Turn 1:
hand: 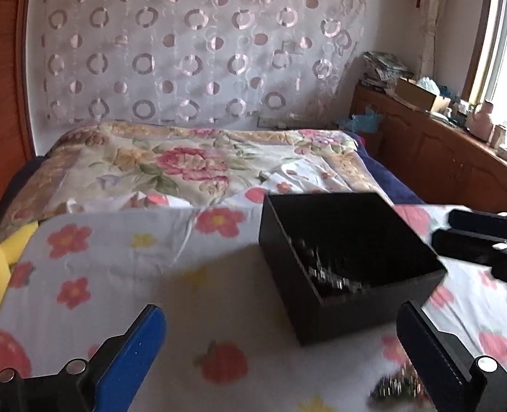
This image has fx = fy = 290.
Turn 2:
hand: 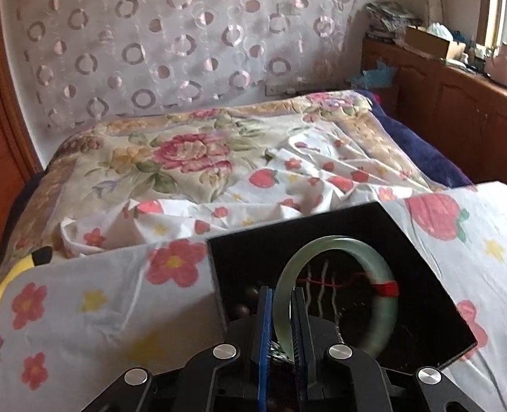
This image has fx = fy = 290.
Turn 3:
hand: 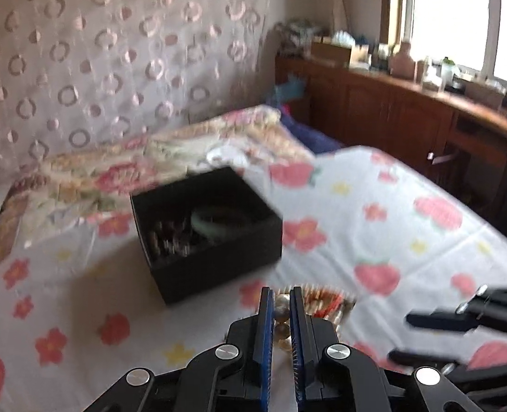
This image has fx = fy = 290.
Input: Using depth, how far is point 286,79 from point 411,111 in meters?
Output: 1.104 meters
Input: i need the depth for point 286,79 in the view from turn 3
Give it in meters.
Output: 2.069 meters
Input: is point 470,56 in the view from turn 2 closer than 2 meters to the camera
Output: yes
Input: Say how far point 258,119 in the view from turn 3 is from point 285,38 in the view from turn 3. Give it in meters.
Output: 1.115 meters
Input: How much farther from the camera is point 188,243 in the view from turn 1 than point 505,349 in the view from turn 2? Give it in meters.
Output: 0.137 meters
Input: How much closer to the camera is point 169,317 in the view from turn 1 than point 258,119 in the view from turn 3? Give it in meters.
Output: 1.140 meters
